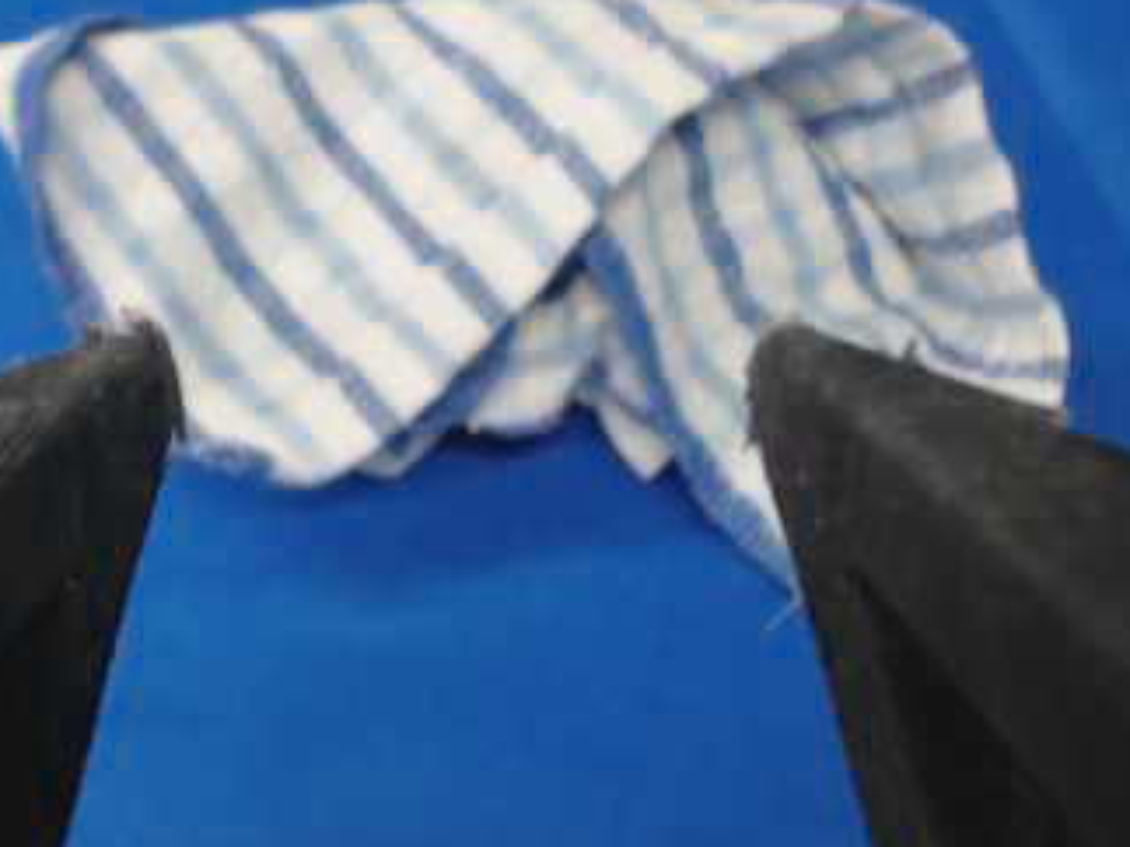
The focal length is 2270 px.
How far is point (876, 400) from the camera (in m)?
0.13
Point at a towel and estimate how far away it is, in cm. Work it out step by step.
Pixel: (404, 222)
Opposite edges: (41, 228), (1059, 308)
Size in the image = sqrt((1059 - 41)**2 + (308 - 228)**2) = 1021 px
Physical size ~ 17.9 cm
Distance from the camera = focal length * physical size / size in the image = 2270 * 17.9 / 1021 = 39.8 cm
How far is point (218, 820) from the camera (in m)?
0.35
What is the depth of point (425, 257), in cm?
38.4
